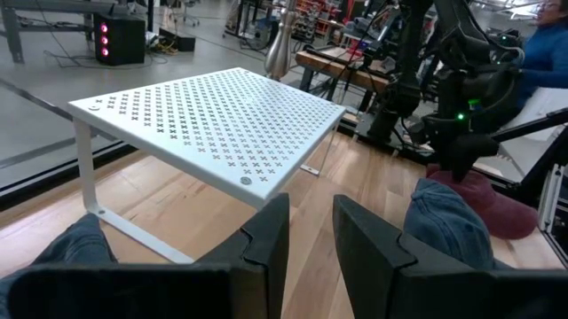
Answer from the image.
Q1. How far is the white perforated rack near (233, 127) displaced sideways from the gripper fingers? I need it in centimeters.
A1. Looks like 7.0 centimeters to the left.

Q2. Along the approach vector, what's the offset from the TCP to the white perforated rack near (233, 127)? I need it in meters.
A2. Something like 0.219 meters.

